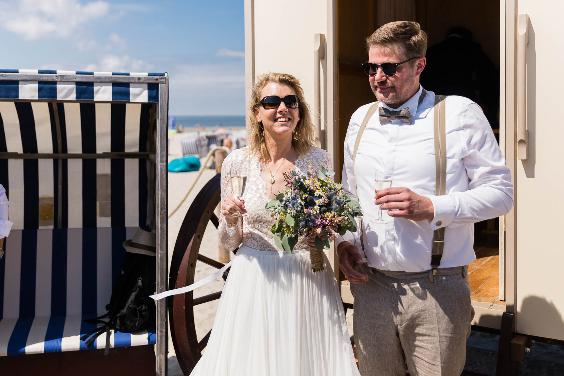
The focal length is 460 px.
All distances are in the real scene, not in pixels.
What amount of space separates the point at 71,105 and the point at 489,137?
3.01 metres

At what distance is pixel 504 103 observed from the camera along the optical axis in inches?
92.2

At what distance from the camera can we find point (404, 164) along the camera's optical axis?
5.78 ft

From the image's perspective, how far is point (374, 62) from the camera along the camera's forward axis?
70.9 inches

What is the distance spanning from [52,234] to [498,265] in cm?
353

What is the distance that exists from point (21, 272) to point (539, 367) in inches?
162

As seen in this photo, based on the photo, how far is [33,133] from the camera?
3.61 metres

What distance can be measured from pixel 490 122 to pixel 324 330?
3.40 m

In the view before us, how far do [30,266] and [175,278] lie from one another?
4.44 ft

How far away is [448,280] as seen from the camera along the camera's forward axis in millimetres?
1740

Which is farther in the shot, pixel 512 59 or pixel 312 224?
pixel 512 59

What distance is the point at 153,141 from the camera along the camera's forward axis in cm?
376

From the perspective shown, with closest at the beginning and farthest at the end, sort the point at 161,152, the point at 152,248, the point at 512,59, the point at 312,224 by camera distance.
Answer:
the point at 312,224 < the point at 512,59 < the point at 161,152 < the point at 152,248

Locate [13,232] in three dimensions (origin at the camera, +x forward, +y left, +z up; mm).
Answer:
(3655, 2101, -345)

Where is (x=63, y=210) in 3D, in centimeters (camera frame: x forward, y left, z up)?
(380, 178, -18)

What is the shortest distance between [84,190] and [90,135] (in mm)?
457

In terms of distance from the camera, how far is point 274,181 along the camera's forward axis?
2098 mm

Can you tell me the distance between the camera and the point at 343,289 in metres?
3.10

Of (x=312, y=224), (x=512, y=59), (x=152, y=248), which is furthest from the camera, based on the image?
(x=152, y=248)

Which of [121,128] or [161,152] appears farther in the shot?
[121,128]

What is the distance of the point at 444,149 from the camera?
1.70 meters

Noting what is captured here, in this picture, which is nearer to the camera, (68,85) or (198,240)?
(68,85)

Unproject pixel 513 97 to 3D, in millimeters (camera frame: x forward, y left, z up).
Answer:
(2284, -1147, 451)
